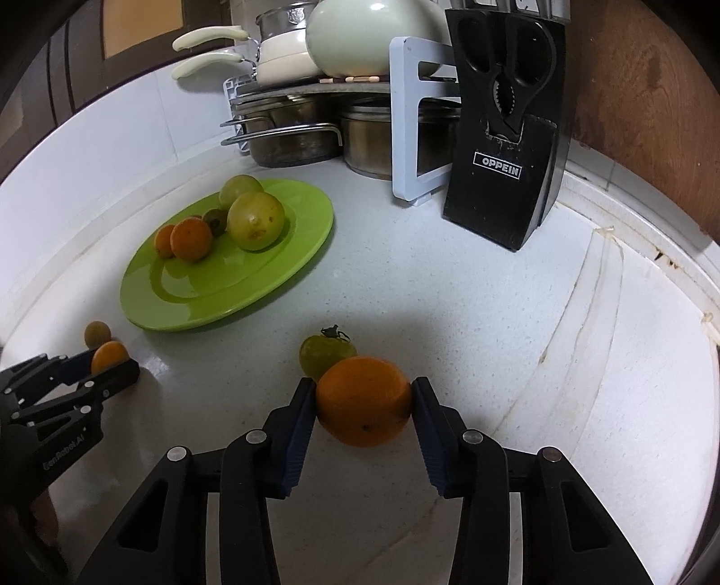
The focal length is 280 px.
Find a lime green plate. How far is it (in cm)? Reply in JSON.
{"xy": [163, 295], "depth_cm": 19.2}
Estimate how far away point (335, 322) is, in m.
0.18
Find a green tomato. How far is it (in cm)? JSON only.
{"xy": [323, 350], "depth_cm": 13.0}
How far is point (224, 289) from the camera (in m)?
0.19
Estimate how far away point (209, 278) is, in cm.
20.5
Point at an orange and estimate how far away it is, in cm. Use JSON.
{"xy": [363, 394], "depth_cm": 10.0}
